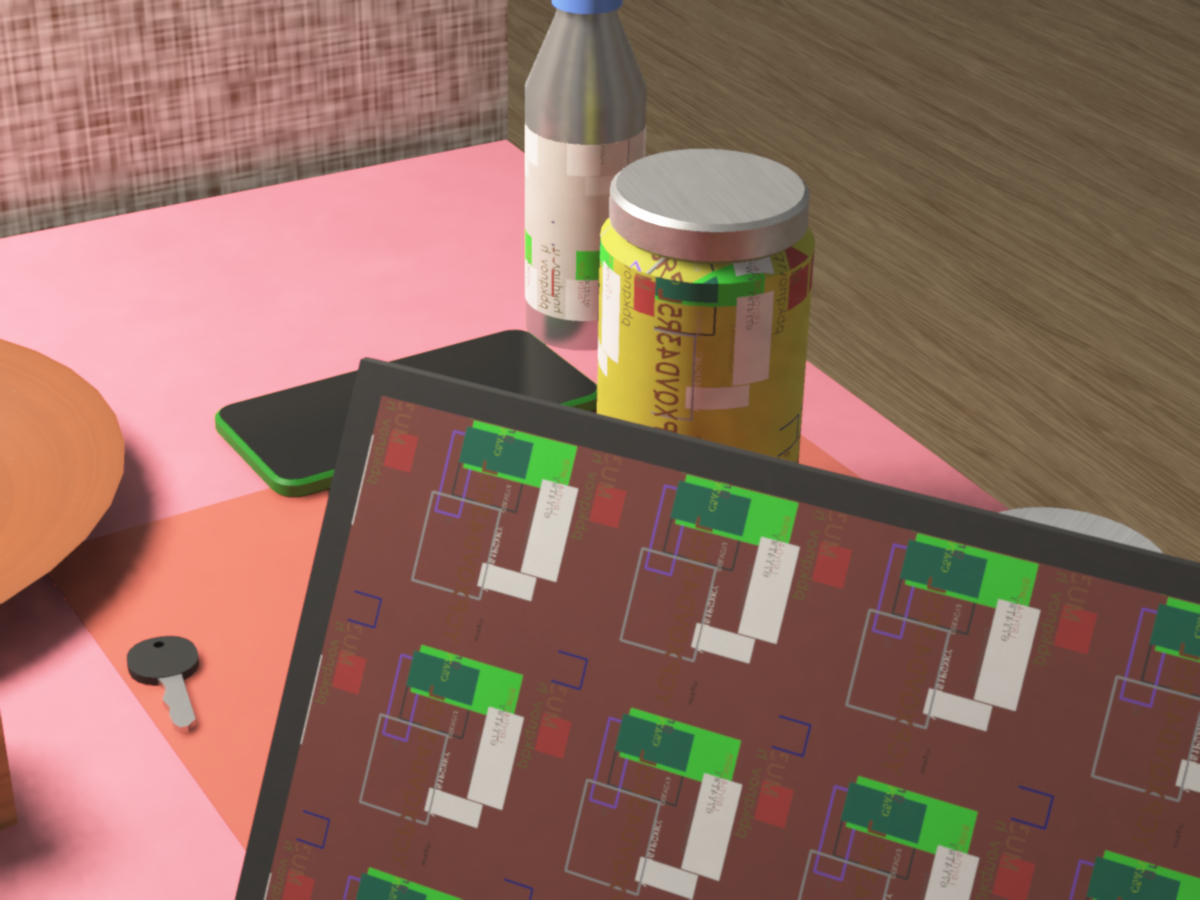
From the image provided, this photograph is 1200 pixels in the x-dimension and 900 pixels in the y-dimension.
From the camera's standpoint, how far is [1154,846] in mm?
494

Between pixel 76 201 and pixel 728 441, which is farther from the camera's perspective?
pixel 76 201

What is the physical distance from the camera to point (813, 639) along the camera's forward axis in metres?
0.53

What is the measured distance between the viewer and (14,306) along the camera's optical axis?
998 mm

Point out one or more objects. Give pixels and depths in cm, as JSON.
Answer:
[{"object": "key", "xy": [167, 673], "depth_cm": 74.7}]

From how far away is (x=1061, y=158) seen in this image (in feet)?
9.38

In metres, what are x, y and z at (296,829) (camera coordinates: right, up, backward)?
(-0.081, -0.101, -0.574)

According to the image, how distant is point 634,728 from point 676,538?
4.9 cm

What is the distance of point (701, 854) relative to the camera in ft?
1.75

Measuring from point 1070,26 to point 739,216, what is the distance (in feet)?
8.93

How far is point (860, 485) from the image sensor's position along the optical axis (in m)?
0.52

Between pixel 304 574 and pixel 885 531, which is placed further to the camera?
pixel 304 574

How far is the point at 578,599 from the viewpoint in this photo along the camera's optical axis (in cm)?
54.8

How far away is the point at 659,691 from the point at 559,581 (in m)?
0.04

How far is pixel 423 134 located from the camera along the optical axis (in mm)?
1179

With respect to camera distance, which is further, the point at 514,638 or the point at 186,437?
the point at 186,437

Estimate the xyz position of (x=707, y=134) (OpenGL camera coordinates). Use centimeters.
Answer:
(14.5, 42.5, -291.1)

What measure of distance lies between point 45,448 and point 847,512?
438mm
